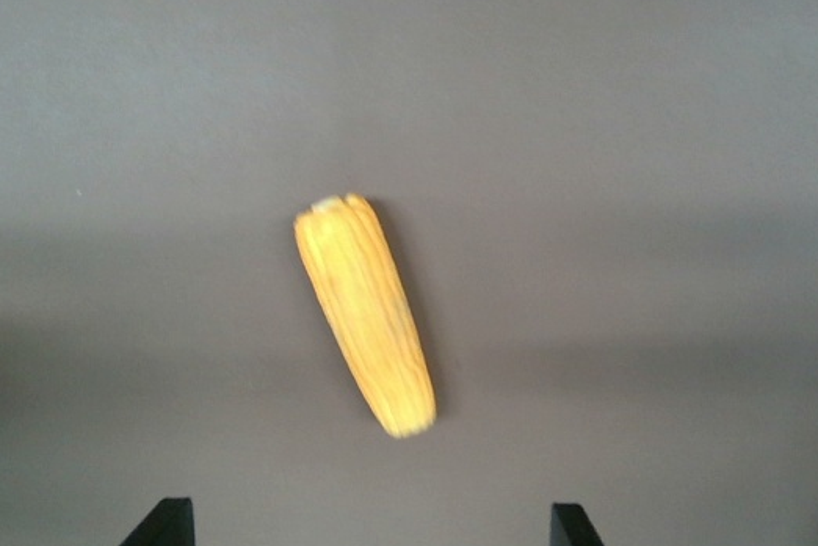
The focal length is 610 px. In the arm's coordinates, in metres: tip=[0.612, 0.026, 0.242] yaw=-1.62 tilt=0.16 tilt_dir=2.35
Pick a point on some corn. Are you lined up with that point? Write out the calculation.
Corn: at (348, 262)
Spot straight below the gripper: (437, 300)
Offset right in the picture ~ -0.049 m
Offset up in the picture ~ 0.034 m
Picture right, in the arm's axes = (cos(yaw), sin(yaw)) = (cos(-1.62), sin(-1.62)) = (-0.049, -0.999)
Picture up, in the arm's axes = (-sin(yaw), cos(yaw)) = (0.999, -0.049)
Move = offset right * picture right + offset up * picture up = -0.049 * (-0.049, -0.999) + 0.034 * (0.999, -0.049) = (0.036, 0.047) m
New position = tip + move = (0.612, 0.026) + (0.036, 0.047) = (0.648, 0.073) m
Distance to move = sqrt(0.036**2 + 0.047**2) = 0.059 m
Lined up (within 0.02 m)? 0.059 >= 0.02, so no
